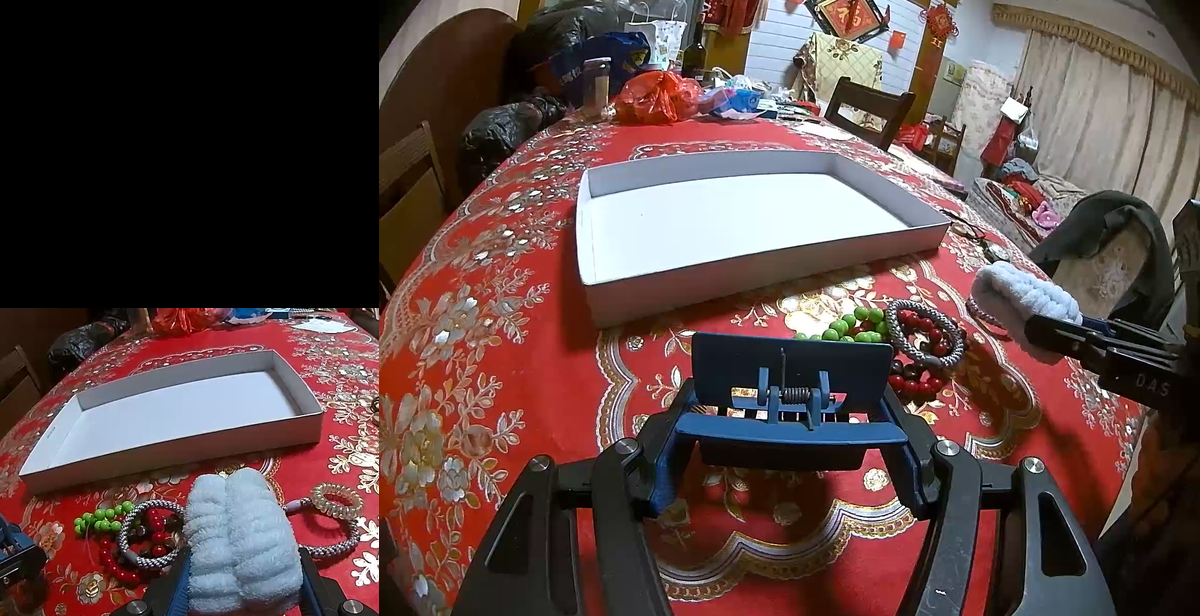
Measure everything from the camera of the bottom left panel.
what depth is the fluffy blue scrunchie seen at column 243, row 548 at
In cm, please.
10 cm
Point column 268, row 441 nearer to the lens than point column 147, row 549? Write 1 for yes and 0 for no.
0
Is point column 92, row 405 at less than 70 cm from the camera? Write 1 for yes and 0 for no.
1
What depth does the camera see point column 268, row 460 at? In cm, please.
24 cm
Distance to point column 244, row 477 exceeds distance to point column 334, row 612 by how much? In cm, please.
7 cm
